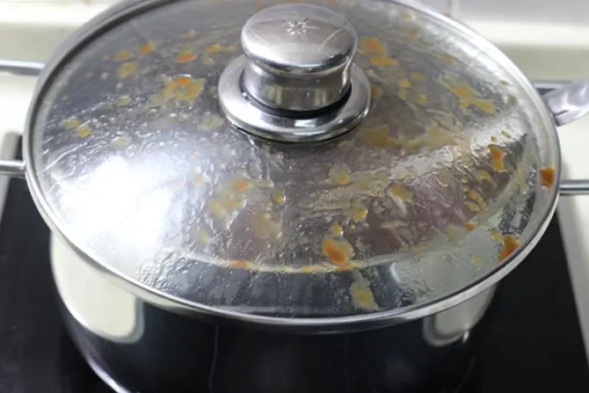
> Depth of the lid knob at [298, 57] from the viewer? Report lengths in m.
Approximately 0.552 m.
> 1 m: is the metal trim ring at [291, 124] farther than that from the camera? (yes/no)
No.
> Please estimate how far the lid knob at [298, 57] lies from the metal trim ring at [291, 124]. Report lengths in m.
roughly 0.033 m
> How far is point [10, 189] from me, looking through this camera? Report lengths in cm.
72.8 cm, roughly.
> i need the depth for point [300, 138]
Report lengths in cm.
That's 56.4 cm.
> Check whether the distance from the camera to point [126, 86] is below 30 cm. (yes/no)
No.
